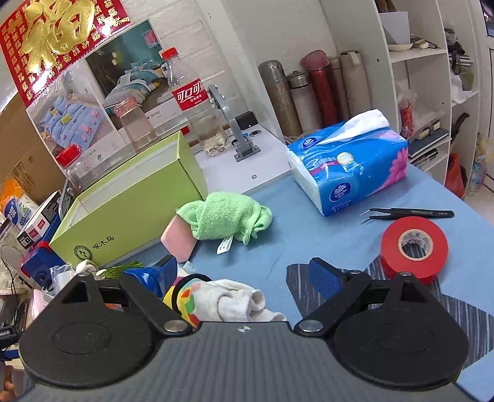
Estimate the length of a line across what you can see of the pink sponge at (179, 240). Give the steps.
Physical size ~ 4.5 cm
Endpoints: (166, 228), (192, 251)
Size in the image = sqrt((192 - 166)**2 + (251 - 228)**2) = 35 px
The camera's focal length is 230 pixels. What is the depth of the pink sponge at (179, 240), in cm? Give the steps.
Distance = focal length * physical size / size in the image = 230 * 4.5 / 35 = 29.6 cm
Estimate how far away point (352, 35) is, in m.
0.420
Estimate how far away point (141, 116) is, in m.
0.404
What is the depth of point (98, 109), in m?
0.447
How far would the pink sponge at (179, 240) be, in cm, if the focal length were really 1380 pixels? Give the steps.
Distance = focal length * physical size / size in the image = 1380 * 4.5 / 35 = 177.4 cm
